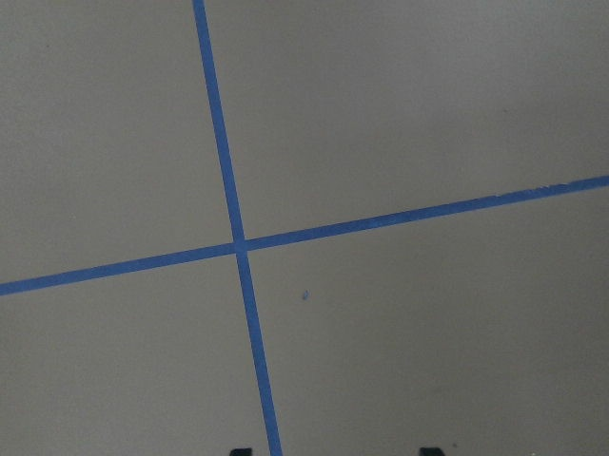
Does the spot at (361, 116) sit beyond the 0.9 meters mark from the camera? Write 1 for yes and 0 for no.

0

Need depth of the spot at (54, 256) from the camera. Reply in plain English.

From the lens, the spot at (54, 256) is about 0.387 meters away.

Estimate the distance that separates the spot at (267, 20) and the spot at (361, 116). Reply in plain English.

The spot at (267, 20) and the spot at (361, 116) are 0.123 meters apart.

What depth does the camera see the spot at (267, 20) at? Reply in plain English.

The camera's distance to the spot at (267, 20) comes out to 0.406 meters.

distance camera the spot at (252, 403)
Reply in plain English.

The spot at (252, 403) is at a depth of 0.384 meters.

distance from camera to the spot at (249, 94)? Reply in plain English.

In this image, the depth of the spot at (249, 94) is roughly 0.401 meters.

What's the depth to the spot at (354, 66)? Reply in plain English.

In camera coordinates, the spot at (354, 66) has a depth of 0.405 meters.

Quick one: depth of the spot at (4, 351)? Reply in plain English.

Relative to the camera, the spot at (4, 351) sits at a depth of 0.380 meters.

